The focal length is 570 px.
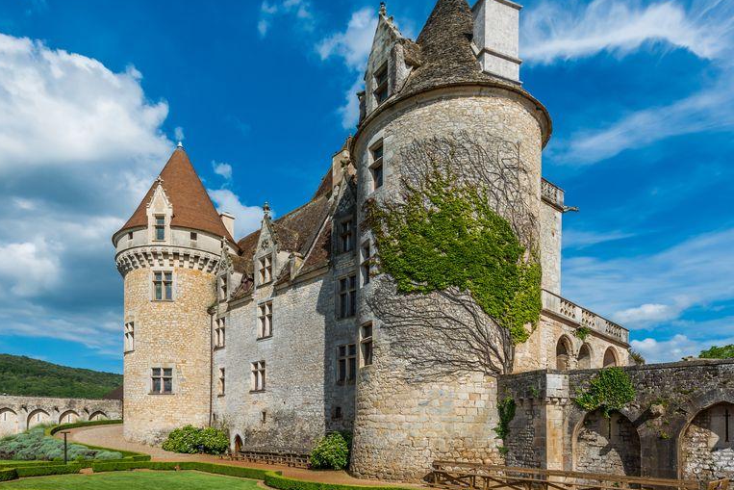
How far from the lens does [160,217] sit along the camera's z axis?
3390 centimetres

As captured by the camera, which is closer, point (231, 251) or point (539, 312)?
point (539, 312)

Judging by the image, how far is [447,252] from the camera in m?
19.1

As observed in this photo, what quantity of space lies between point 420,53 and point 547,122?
17.9 ft

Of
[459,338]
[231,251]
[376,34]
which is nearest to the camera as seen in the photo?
[459,338]

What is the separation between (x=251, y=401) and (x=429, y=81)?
60.2ft

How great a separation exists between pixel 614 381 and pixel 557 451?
8.26ft

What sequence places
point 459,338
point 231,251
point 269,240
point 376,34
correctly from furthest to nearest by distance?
point 231,251, point 269,240, point 376,34, point 459,338

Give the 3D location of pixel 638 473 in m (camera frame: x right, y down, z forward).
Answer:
(7.07, 5.97, 15.53)

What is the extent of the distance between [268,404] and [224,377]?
5636 mm

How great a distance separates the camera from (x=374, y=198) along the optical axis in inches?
842

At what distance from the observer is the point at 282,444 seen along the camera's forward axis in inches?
1037

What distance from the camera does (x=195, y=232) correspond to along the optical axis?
34559mm

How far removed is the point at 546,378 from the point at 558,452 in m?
2.03

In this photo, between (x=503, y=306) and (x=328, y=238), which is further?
(x=328, y=238)

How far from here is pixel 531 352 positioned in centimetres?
1940

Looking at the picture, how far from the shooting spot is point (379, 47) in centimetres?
2343

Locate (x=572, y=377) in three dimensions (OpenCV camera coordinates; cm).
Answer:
(582, 377, 1674)

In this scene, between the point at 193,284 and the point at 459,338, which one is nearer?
the point at 459,338

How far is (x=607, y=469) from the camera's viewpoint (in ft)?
52.6

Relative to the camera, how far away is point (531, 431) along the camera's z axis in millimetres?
16923

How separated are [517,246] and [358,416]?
26.2ft

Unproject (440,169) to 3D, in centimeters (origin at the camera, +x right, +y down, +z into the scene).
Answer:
(246, -255, 1971)
